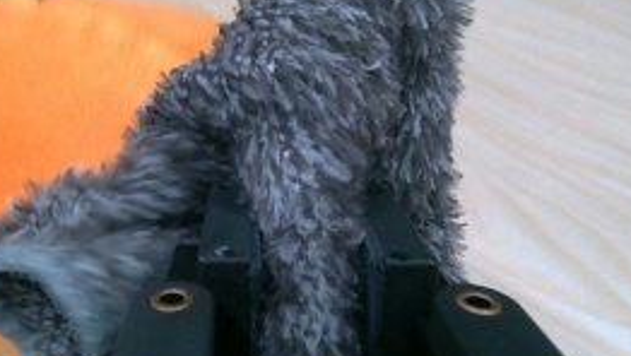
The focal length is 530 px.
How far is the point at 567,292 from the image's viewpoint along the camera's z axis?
0.199 meters

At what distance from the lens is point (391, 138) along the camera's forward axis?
9.6 cm

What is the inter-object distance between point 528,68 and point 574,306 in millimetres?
134

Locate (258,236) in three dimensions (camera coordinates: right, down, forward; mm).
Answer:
(-9, 9, 82)

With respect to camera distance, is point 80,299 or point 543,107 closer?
point 80,299

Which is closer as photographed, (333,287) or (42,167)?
(333,287)

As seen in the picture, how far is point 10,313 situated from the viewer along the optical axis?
0.098 m

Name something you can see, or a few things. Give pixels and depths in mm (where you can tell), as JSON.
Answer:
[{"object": "grey fuzzy cloth", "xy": [311, 188], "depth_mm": 82}, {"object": "toy", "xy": [34, 70]}]

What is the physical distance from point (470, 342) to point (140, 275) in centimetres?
5.3

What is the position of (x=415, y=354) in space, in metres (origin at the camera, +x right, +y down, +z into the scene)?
(0.014, 0.025, 0.076)

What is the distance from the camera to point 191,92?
8.8 cm

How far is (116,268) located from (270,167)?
32 mm

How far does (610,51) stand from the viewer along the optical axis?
0.295m

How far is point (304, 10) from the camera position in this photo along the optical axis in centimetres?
8.6

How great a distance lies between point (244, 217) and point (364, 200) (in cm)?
2.1

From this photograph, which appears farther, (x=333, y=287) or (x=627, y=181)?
(x=627, y=181)

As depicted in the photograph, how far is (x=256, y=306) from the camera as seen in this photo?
0.077 meters

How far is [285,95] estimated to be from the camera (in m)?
0.083
